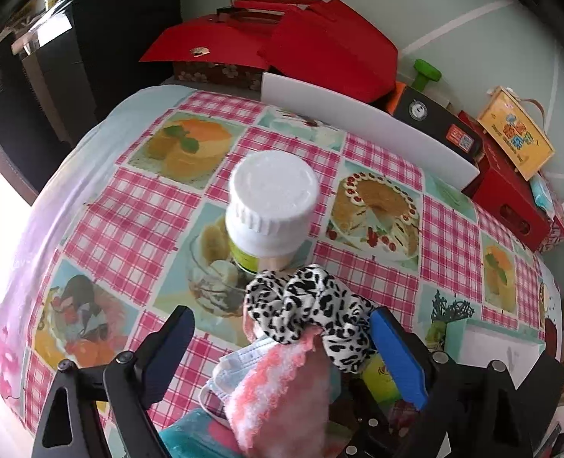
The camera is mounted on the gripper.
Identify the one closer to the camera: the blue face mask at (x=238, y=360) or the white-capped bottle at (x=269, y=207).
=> The white-capped bottle.
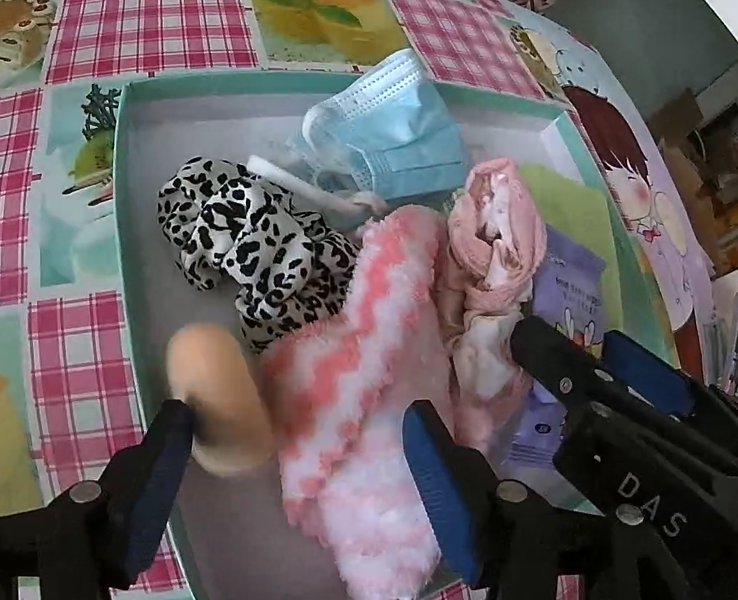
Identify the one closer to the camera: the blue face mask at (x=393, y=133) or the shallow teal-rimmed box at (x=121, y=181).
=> The shallow teal-rimmed box.
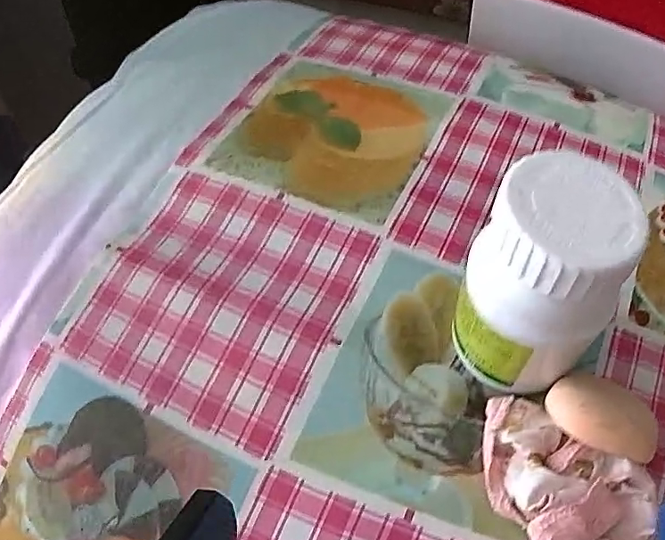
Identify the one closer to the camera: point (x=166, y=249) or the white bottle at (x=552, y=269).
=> The white bottle at (x=552, y=269).
